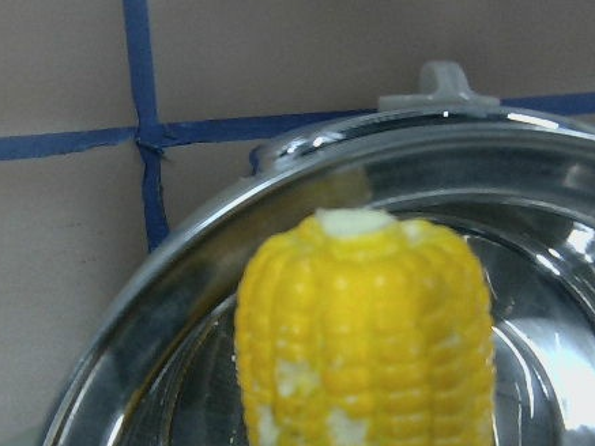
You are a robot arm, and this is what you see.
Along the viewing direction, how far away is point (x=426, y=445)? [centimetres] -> roughly 10.9 cm
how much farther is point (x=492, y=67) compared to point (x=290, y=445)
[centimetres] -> roughly 17.8 cm
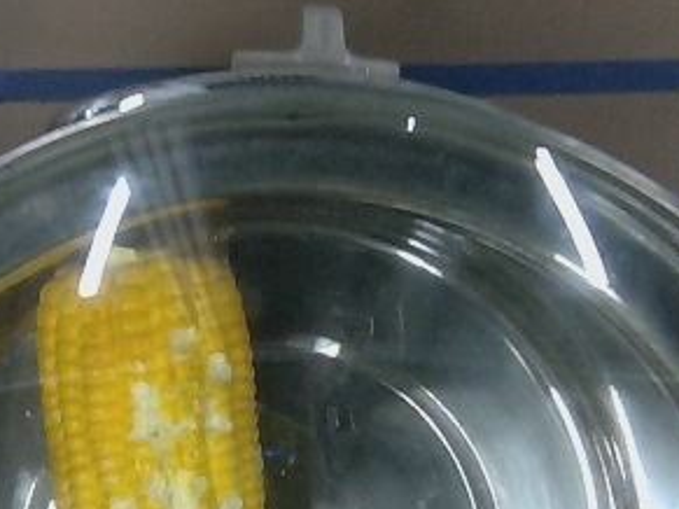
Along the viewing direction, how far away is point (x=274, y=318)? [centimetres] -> roughly 29.9 cm
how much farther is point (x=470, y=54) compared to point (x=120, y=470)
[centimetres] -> roughly 9.9 cm
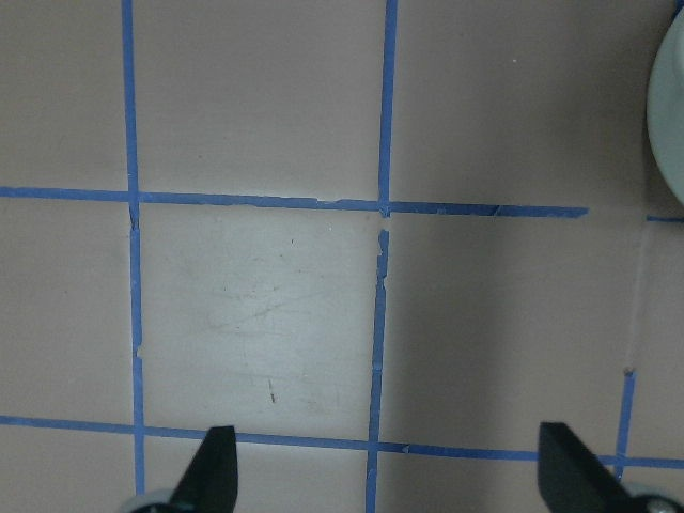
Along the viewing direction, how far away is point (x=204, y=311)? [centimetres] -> roughly 48.2 cm
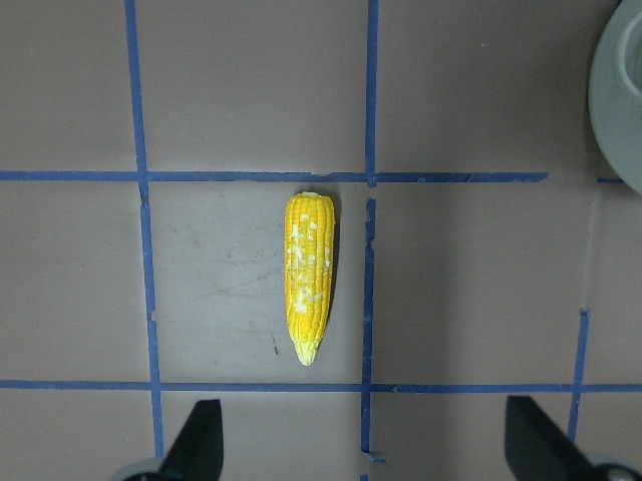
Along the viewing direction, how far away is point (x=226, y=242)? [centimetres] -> roughly 49.6 cm
